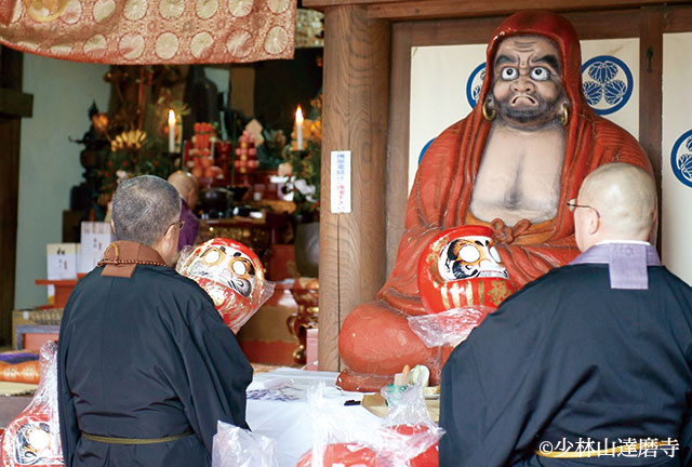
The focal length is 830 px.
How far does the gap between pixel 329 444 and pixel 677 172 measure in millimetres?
2408

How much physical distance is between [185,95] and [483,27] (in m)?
4.71

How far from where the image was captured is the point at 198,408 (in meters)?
1.97

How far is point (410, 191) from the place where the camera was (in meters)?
3.79

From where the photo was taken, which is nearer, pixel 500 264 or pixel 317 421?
pixel 317 421

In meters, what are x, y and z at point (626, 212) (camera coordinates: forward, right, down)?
(1.75, 0.59, -0.04)

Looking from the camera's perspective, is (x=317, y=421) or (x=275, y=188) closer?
(x=317, y=421)

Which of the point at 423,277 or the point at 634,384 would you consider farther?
the point at 423,277

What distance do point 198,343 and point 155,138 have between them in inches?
239

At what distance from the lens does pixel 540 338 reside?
1.75 m

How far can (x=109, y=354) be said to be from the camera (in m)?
1.97

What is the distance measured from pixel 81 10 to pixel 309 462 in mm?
2922

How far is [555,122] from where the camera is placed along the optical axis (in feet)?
11.3

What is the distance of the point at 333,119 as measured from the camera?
12.5 feet

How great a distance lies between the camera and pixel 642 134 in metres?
3.67

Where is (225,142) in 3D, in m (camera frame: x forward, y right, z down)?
(7.48, -1.09, -0.82)

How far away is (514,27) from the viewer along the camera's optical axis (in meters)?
3.33

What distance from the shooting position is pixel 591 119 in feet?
11.1

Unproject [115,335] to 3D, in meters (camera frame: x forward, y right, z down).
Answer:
(1.96, -0.54, 0.24)

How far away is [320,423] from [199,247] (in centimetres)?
107

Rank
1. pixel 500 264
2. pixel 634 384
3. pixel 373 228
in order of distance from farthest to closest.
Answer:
pixel 373 228
pixel 500 264
pixel 634 384

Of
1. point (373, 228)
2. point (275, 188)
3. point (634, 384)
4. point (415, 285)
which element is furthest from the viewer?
point (275, 188)

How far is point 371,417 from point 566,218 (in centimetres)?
119
